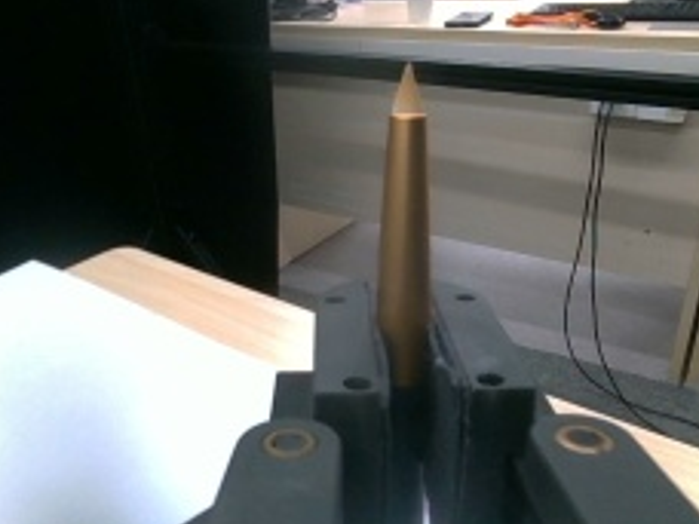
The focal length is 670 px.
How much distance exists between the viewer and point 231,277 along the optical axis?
160.0cm

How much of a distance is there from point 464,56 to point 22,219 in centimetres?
99.9

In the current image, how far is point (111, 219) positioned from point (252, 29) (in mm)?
617

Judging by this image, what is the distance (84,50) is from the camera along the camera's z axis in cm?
153.8

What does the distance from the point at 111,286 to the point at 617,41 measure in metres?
1.055

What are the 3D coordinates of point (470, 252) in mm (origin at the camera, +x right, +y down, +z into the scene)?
(342, -24, 1905)

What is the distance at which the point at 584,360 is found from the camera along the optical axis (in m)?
1.605

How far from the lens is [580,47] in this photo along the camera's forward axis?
1.296 metres

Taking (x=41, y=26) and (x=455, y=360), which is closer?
(x=455, y=360)

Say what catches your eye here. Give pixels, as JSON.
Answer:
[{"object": "desk", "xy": [608, 47]}]

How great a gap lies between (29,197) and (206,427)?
1242 millimetres

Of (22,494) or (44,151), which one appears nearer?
(22,494)

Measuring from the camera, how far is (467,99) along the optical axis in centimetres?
151.1

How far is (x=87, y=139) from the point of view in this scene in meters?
1.579

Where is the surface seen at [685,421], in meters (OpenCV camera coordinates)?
(0.708, 0.337, 1.399)

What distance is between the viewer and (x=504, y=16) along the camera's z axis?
1.604 meters

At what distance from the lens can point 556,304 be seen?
1.662m

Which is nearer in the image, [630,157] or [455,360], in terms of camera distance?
[455,360]
